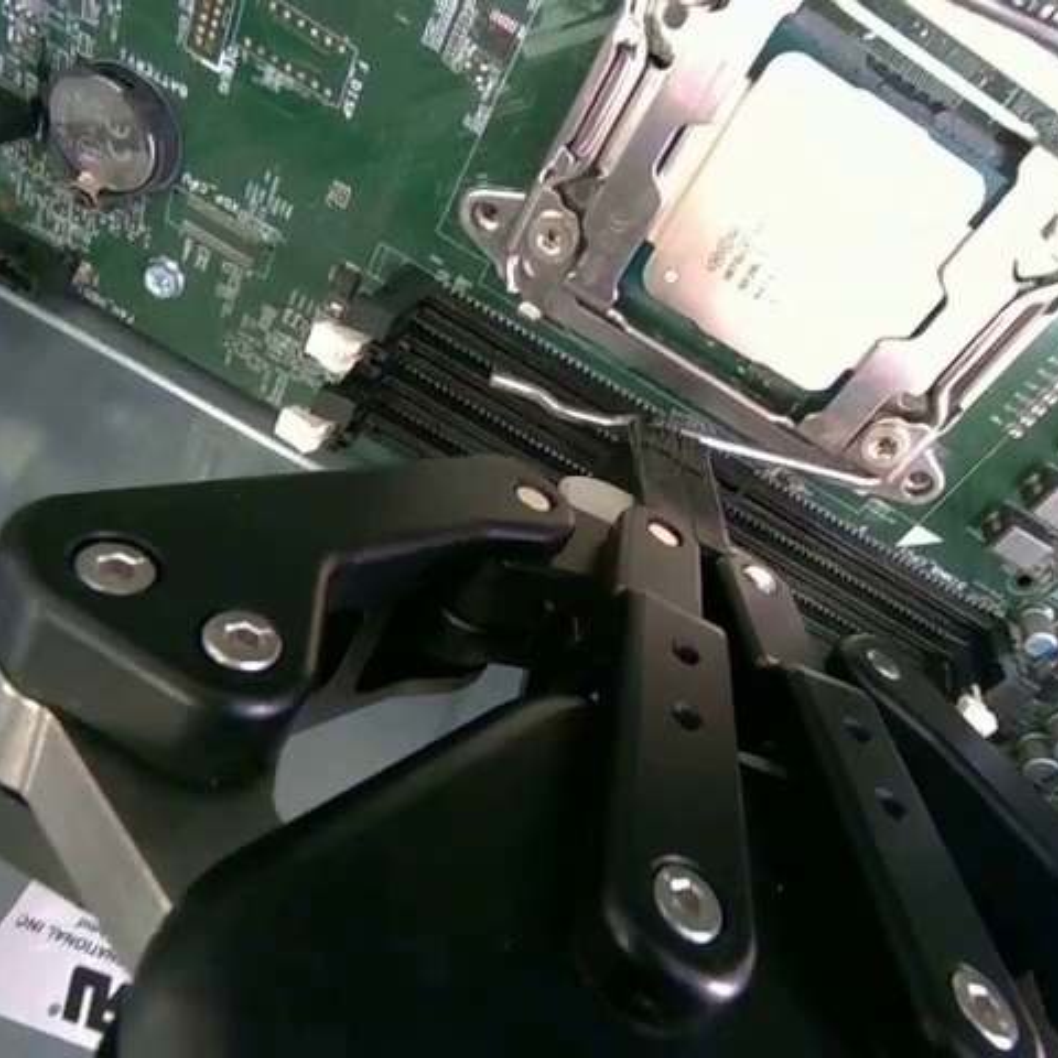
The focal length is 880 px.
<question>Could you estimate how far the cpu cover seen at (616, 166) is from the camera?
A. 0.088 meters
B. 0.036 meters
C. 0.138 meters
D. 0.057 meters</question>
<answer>C</answer>
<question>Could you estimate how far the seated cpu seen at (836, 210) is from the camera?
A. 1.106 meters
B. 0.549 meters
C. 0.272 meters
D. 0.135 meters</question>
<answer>D</answer>
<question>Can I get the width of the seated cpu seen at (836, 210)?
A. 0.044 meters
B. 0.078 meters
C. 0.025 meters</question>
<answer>A</answer>
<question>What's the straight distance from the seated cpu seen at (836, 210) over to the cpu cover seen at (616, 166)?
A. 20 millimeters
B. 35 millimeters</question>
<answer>B</answer>
